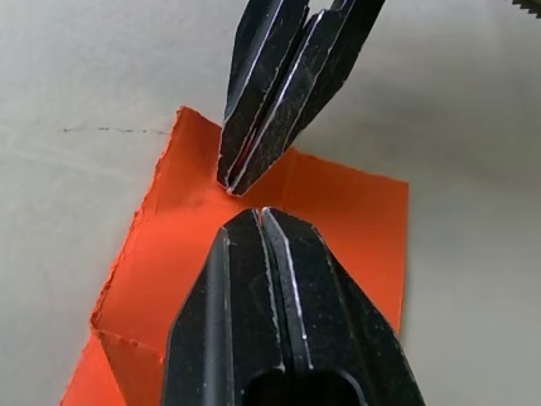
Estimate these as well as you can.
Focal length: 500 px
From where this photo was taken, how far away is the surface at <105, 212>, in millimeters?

about 127 millimeters

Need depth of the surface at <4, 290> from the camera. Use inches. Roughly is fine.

about 4 inches

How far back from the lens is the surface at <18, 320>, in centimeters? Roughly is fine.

about 11 centimeters

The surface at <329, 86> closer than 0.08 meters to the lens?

no

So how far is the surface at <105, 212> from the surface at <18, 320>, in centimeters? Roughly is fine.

about 3 centimeters

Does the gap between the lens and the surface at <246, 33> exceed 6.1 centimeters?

yes

